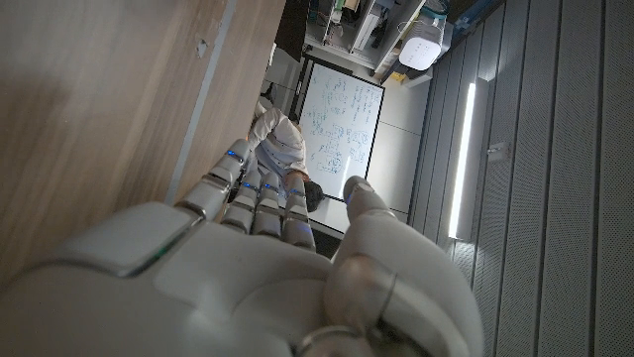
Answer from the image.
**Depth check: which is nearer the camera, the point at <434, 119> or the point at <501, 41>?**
The point at <501, 41>

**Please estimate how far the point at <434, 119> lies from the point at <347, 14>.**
1.36 m

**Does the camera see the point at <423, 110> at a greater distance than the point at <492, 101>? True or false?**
True

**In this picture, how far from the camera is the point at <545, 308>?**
1.08 m

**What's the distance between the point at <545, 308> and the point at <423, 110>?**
2.08 m

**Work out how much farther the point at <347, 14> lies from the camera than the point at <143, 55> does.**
2.03 m

